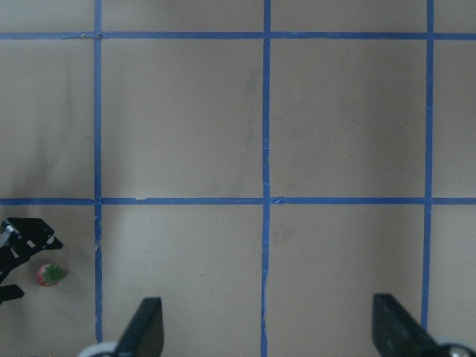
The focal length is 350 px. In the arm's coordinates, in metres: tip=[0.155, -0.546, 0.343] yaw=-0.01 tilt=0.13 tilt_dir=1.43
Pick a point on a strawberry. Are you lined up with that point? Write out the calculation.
Strawberry: at (50, 273)
Going straight down, the gripper lands at: (246, 225)
Error right in the image ≈ -0.274 m
Error up in the image ≈ -0.057 m
Image right, in the arm's axes = (cos(yaw), sin(yaw)) = (cos(-0.01), sin(-0.01)) = (1.000, -0.010)
Image up, in the arm's axes = (-sin(yaw), cos(yaw)) = (0.010, 1.000)
Move = error right * image right + error up * image up = -0.274 * (1.000, -0.010) + (-0.057) * (0.010, 1.000) = (-0.275, -0.054) m
New position = tip + move = (0.155, -0.546) + (-0.275, -0.054) = (-0.120, -0.600) m
Distance to move = sqrt((-0.275)^2 + (-0.054)^2) = 0.280 m
Lined up (within 0.02 m)? 0.280 >= 0.02, so no
